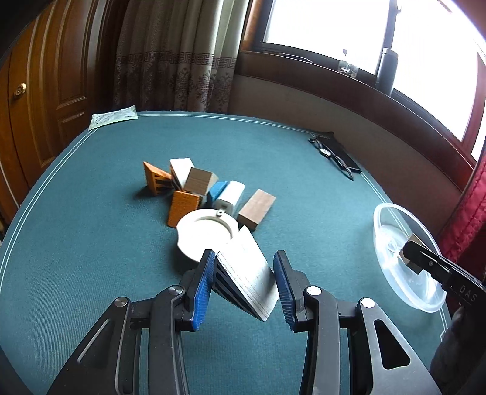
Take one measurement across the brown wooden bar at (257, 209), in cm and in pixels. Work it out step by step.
Actual size ≈ 2.9 cm
Edge pixels: (246, 202), (265, 215)
Size in the image = √((265 − 246)² + (215 − 202)²) = 23 px
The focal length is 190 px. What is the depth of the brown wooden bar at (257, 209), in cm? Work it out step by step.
Depth = focal length × actual size ÷ size in the image = 190 × 2.9 ÷ 23 = 24.0 cm
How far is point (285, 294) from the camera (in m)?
0.08
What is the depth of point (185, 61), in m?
0.54
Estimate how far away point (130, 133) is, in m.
0.34
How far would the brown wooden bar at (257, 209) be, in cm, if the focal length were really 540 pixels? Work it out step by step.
Depth = focal length × actual size ÷ size in the image = 540 × 2.9 ÷ 23 = 68.1 cm
